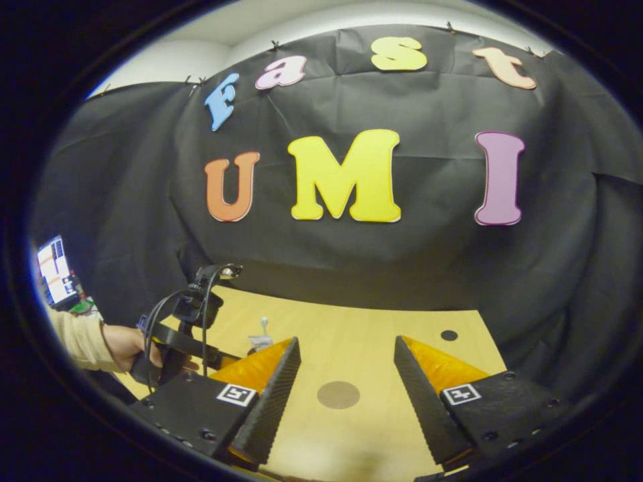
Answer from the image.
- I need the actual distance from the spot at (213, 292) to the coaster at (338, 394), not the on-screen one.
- Roughly 748mm in a straight line.
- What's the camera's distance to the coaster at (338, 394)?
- It's roughly 366mm from the lens.
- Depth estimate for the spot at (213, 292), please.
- The camera is 882mm from the spot at (213, 292).
